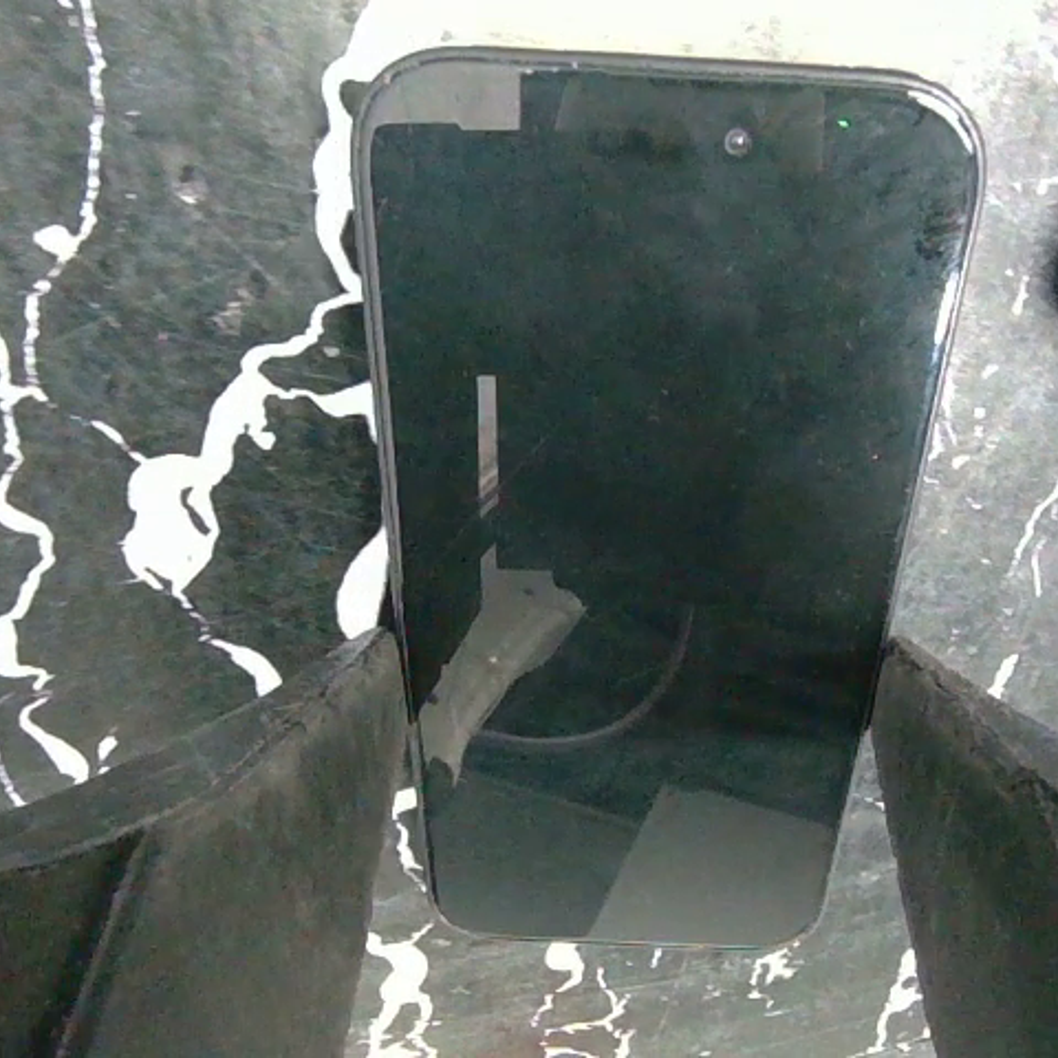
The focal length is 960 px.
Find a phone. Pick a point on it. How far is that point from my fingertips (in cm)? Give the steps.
Where the fingertips would meet: pixel (637, 652), depth ≈ 14.9 cm
Phone: pixel (666, 236), depth ≈ 10.9 cm
Forward = object depth − fingertip depth = 10.9 − 14.9 = -4.0 cm
Right of the fingertips ≈ 0.4 cm
Down from the fingertips ≈ -5.2 cm
Distance = √(forward² + right² + down²) = √((-4.0)² + 0.4² + (-5.2)²) = 6.6 cm
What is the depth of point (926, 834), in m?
0.117
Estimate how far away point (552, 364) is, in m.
0.117
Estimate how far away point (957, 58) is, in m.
0.130
